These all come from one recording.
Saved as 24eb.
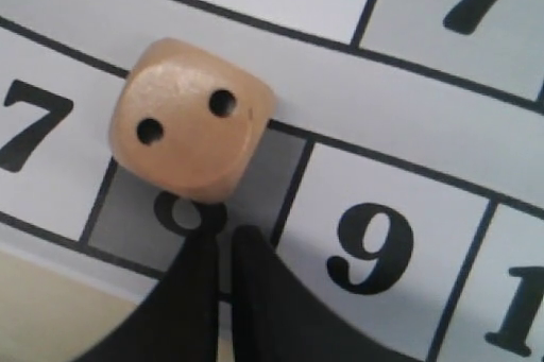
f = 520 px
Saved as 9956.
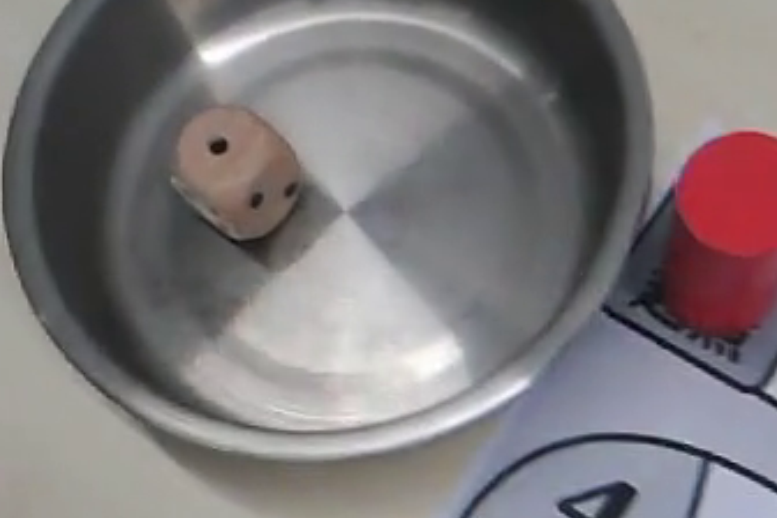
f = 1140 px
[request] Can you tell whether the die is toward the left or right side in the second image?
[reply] left
